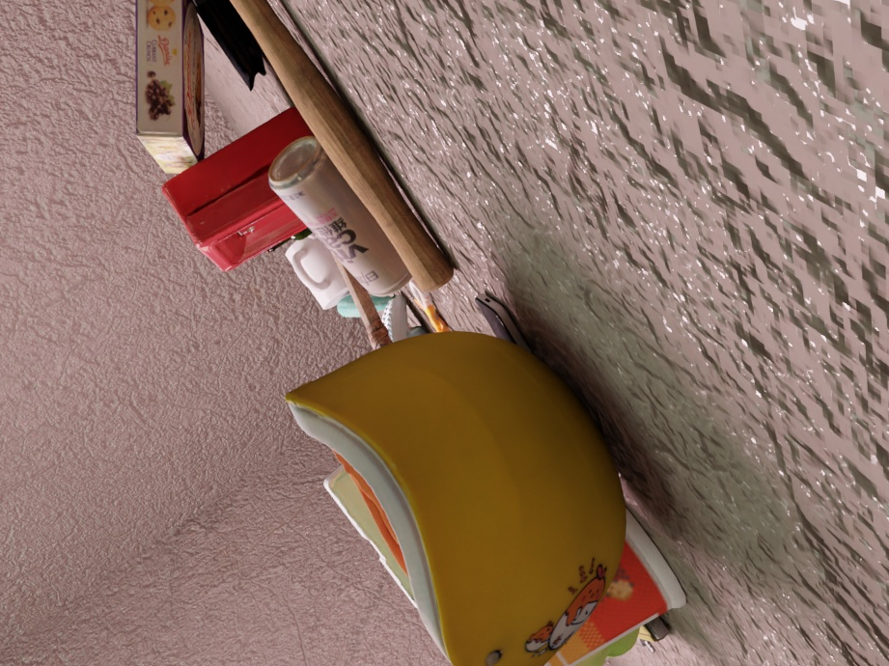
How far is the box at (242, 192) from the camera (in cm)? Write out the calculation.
Endpoints: (177, 214), (312, 134)
True size: about 15.6 cm
Size in pixels = sqrt((312 - 177)^2 + (214 - 134)^2) = 157 px
Focal length: about 890 px
Depth = focal length * true size / size in pixels = 890 * 15.6 / 157 = 88.4 cm
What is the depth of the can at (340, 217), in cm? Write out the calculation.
Endpoints: (283, 150), (391, 294)
True size: about 14.1 cm
Size in pixels = sqrt((391 - 283)^2 + (294 - 150)^2) = 180 px
Depth = focal length * true size / size in pixels = 890 * 14.1 / 180 = 69.7 cm
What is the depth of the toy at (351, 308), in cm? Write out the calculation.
Endpoints: (335, 306), (387, 308)
True size: about 7.0 cm
Size in pixels = sqrt((387 - 335)^2 + (308 - 306)^2) = 52 px
Depth = focal length * true size / size in pixels = 890 * 7.0 / 52 = 119.8 cm
